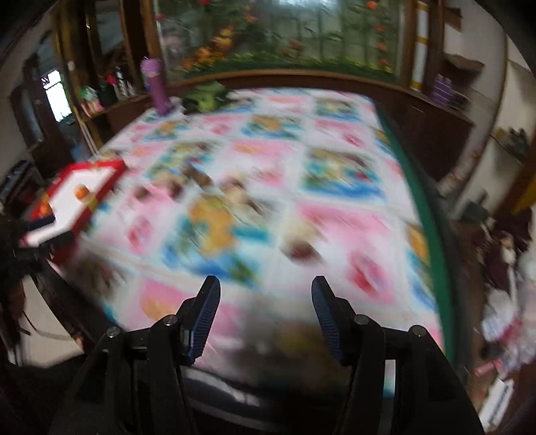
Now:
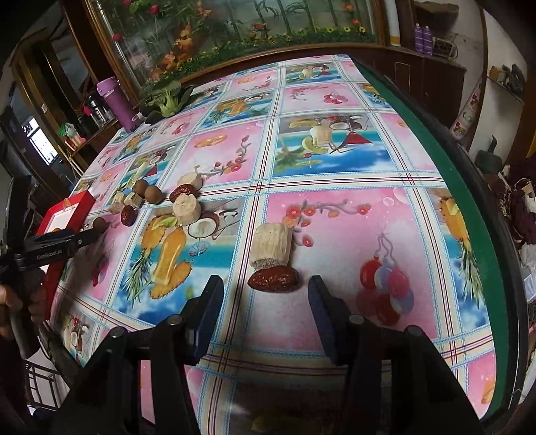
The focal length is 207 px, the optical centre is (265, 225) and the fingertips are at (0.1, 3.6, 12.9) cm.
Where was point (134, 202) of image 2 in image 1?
[183, 182]
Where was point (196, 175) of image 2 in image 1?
[240, 174]
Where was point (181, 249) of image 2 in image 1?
[228, 226]
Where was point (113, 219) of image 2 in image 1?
[155, 191]
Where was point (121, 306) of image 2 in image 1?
[165, 262]
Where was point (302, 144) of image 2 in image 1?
[323, 172]
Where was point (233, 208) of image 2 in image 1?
[271, 205]
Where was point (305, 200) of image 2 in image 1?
[323, 212]
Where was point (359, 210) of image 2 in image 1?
[358, 226]
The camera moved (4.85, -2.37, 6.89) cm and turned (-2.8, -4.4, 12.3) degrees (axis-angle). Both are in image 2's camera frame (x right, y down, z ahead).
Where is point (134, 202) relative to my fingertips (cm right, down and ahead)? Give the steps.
Same point in image 1: (183, 182)
Lens distortion: too large to triangulate
Estimated depth ≈ 21.4 cm
Right of the camera ≈ -15.9 cm
Down from the camera ≈ -2.9 cm
Offset = (right, down, depth) − fingertips = (-15.9, -2.9, 21.4) − (0.1, 3.6, 12.9) = (-16.0, -6.5, 8.5) cm
Between the fingers? no
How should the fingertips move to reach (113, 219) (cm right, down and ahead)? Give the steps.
Same point in image 1: (155, 191)
Lens distortion: too large to triangulate
Estimated depth ≈ 23.3 cm
Right of the camera ≈ -21.3 cm
Down from the camera ≈ -1.0 cm
Offset = (right, down, depth) − fingertips = (-21.3, -1.0, 23.3) − (0.1, 3.6, 12.9) = (-21.4, -4.6, 10.4) cm
Between the fingers? no
